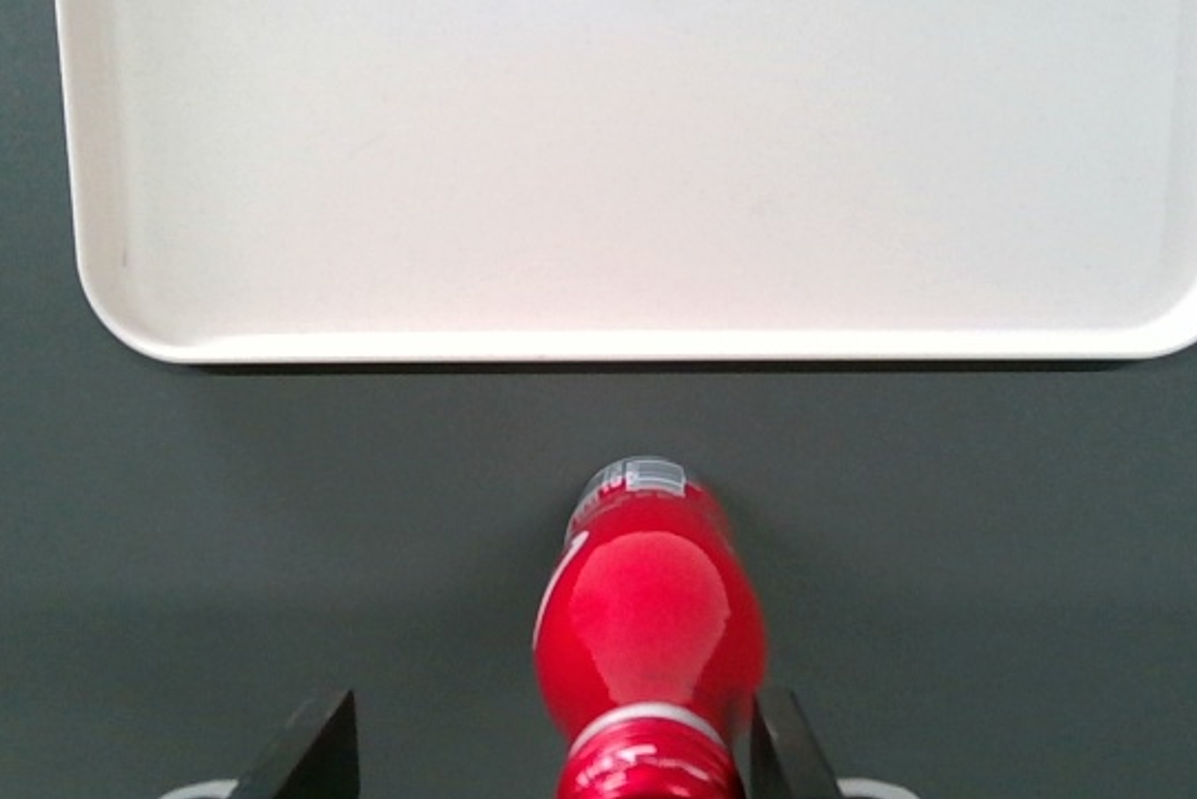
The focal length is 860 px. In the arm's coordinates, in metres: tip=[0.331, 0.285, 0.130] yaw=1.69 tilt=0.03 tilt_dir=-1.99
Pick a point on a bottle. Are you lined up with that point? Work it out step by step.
Bottle: at (651, 636)
Where the gripper would land: (548, 693)
Offset right in the picture: about 0.020 m
Offset up in the picture: about 0.012 m
Picture right, in the arm's axes = (cos(yaw), sin(yaw)) = (cos(1.69), sin(1.69)) = (-0.119, 0.993)
Picture up, in the arm's axes = (-sin(yaw), cos(yaw)) = (-0.993, -0.119)
Move = offset right * picture right + offset up * picture up = 0.020 * (-0.119, 0.993) + 0.012 * (-0.993, -0.119) = (-0.014, 0.018) m
Target = tip + move = (0.331, 0.285) + (-0.014, 0.018) = (0.317, 0.303) m
Length of the move = sqrt((-0.014)^2 + 0.018^2) = 0.023 m
Lined up (within 0.02 m)? 0.023 >= 0.02, so no
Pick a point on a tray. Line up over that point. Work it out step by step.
Tray: at (653, 116)
Where the gripper would land: (548, 693)
Offset right in the picture: about 0.027 m
Offset up in the picture: about 0.139 m
Picture right, in the arm's axes = (cos(yaw), sin(yaw)) = (cos(1.69), sin(1.69)) = (-0.119, 0.993)
Picture up, in the arm's axes = (-sin(yaw), cos(yaw)) = (-0.993, -0.119)
Move = offset right * picture right + offset up * picture up = 0.027 * (-0.119, 0.993) + 0.139 * (-0.993, -0.119) = (-0.141, 0.010) m
Target = tip + move = (0.331, 0.285) + (-0.141, 0.010) = (0.190, 0.295) m
Length of the move = sqrt((-0.141)^2 + 0.010^2) = 0.141 m
Already lined up (within 0.02 m)? 0.141 >= 0.02, so no
